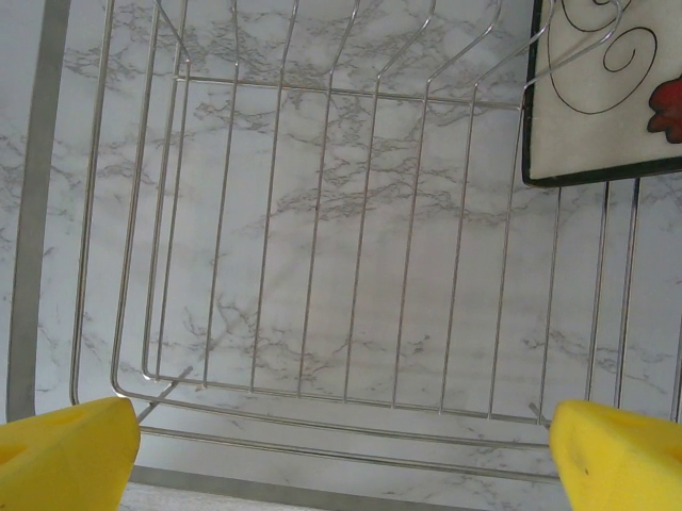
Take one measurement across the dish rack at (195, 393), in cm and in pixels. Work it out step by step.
Real span ≈ 28.8 cm
Edges: (360, 463), (395, 38)
Apparent span = √((395 − 360)² + (463 − 38)²) = 426 px
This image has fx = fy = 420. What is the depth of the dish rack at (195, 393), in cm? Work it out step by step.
Distance = focal length × real span / apparent span = 420 × 28.8 / 426 = 28.4 cm
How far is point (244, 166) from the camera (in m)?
0.29
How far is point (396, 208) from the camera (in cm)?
28.8
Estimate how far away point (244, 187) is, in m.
0.29
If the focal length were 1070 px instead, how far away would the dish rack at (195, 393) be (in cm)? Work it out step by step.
Distance = focal length × real span / apparent span = 1070 × 28.8 / 426 = 72.3 cm
